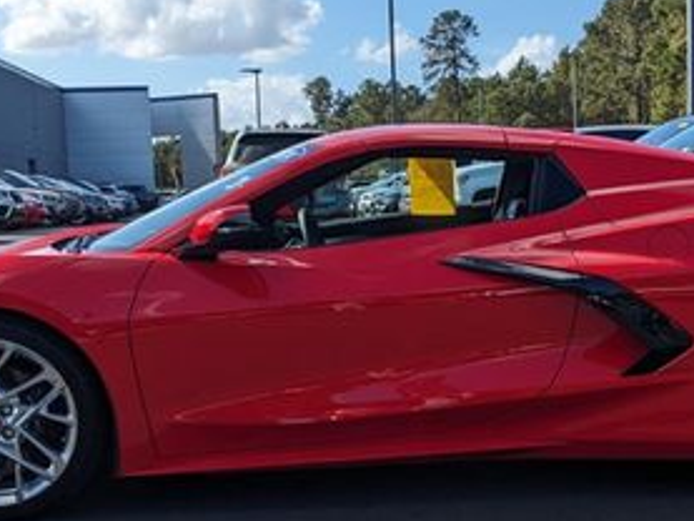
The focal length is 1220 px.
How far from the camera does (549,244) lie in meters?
4.34

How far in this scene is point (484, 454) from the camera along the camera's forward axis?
14.2ft

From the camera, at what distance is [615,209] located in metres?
4.43

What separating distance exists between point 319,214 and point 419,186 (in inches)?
15.2

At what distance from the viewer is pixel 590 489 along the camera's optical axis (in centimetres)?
453

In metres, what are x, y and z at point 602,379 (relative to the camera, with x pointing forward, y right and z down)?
(4.25, 0.91, 0.42)

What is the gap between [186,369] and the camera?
166 inches

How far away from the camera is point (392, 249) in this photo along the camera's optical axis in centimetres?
434

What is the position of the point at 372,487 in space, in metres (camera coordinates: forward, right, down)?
(4.67, 0.10, 0.88)

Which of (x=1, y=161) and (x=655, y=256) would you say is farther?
(x=1, y=161)

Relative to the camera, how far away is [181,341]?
166 inches

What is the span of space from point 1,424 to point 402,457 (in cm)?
140

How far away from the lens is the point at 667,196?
14.6ft

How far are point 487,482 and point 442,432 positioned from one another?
21.1 inches

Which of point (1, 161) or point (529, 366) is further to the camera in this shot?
point (1, 161)

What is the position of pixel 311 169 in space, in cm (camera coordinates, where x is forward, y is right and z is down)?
(449, -12, -33)

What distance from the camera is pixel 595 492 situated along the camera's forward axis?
177 inches

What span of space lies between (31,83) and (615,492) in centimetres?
5856

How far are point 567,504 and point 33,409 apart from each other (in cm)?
192

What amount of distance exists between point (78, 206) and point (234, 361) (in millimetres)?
31151

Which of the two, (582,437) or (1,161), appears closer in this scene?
(582,437)
